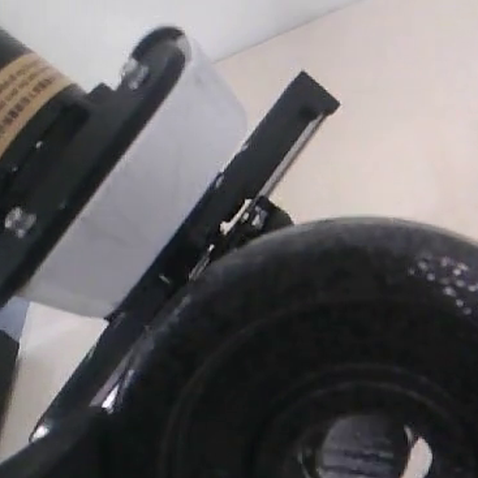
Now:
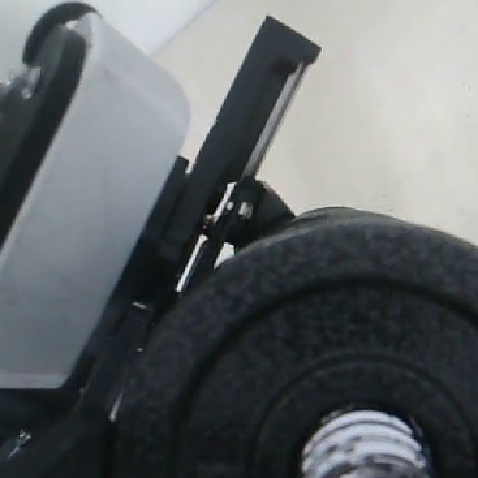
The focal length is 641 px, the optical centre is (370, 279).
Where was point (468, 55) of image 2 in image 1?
[405, 186]
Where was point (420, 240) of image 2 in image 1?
moved
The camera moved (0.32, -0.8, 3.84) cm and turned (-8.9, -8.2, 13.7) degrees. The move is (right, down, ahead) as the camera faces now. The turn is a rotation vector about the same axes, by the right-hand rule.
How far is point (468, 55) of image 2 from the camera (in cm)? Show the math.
Match in image 1: (405, 186)
Lens distortion: small
Without the rotation = (405, 186) rotated by (8.9, 8.2, -13.7) degrees = (464, 62)
Disparity in y = 62 - 55 = 7 px, too small to triangulate
Depth by eye ≈ 49.6 cm
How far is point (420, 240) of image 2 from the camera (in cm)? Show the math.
Match in image 1: it moved, so can't triangulate
Depth by eye ≈ 9.3 cm
